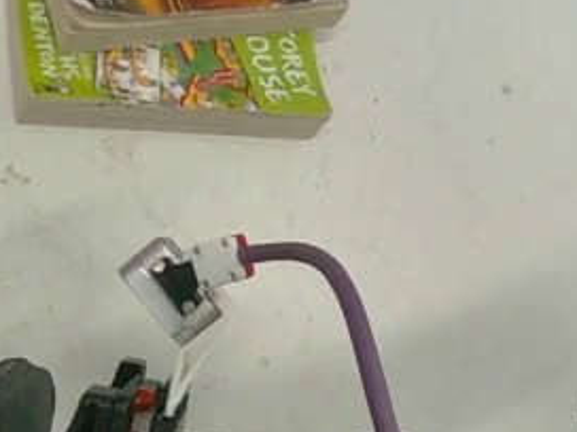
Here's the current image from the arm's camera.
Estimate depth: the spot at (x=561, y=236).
28.6 in

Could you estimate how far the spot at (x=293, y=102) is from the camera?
24.1 in

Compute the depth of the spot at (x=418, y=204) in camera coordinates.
26.4 in

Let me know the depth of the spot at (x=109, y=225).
22.0 in

